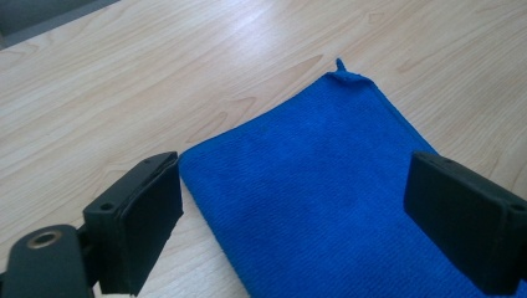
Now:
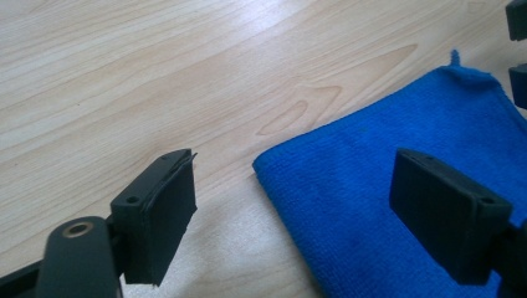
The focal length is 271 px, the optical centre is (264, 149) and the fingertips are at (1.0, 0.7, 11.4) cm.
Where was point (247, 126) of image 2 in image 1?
[179, 136]
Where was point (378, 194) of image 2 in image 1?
[274, 178]
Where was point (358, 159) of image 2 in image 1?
[259, 152]
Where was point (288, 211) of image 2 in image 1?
[196, 195]
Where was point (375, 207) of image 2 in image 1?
[271, 188]
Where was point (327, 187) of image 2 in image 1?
[228, 175]
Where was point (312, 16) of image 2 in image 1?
[237, 42]
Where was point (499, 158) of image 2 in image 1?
[376, 139]
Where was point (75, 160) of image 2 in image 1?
[45, 177]
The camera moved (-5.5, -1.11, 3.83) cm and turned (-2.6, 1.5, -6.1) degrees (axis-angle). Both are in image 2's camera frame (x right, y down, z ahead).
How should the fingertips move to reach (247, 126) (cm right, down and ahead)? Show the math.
In image 1: (179, 136)
Lens distortion: small
With the camera's turn undone = (179, 136) rotated by (2.6, -1.5, 6.1) degrees = (173, 114)
Parallax in x = 173 - 247 = -74 px
Pixels from centre = 173 - 264 = -91 px
Depth = (focal length × move right - pixels from centre × move ahead) / parallax = (271 × (-5.5) - (-91) × 3.83) / (-74) = (-1490.5 - (-348.53)) / (-74) = -1141.97 / (-74) = 15.4 cm
Right of the camera = (x - centre x) × depth / focal length = (247 - 264) × 15.4 / 271 = -1.0 cm
Down from the camera = (y - centre y) × depth / focal length = (126 - 149) × 15.4 / 271 = -1.3 cm
From the fingertips = (right, down, depth) - fingertips = (-1.0, -1.3, 15.4) - (1.0, 0.7, 11.4) = (-2.0, -2.0, 4.0) cm
Between the fingers? no
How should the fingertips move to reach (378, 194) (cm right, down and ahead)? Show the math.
In image 1: (274, 178)
Lens distortion: small
With the camera's turn undone = (274, 178) rotated by (2.6, -1.5, 6.1) degrees = (264, 166)
Parallax in x = 264 - 378 = -114 px
Pixels from centre = 264 - 264 = 0 px
Depth = (focal length × move right - pixels from centre × move ahead) / parallax = (271 × (-5.5) - 0 × 3.83) / (-114) = (-1490.5 - 0) / (-114) = -1490.5 / (-114) = 13.1 cm
Right of the camera = (x - centre x) × depth / focal length = (378 - 264) × 13.1 / 271 = 5.5 cm
Down from the camera = (y - centre y) × depth / focal length = (194 - 149) × 13.1 / 271 = 2.2 cm
From the fingertips = (right, down, depth) - fingertips = (5.5, 2.2, 13.1) - (1.0, 0.7, 11.4) = (4.5, 1.5, 1.7) cm
Between the fingers? no
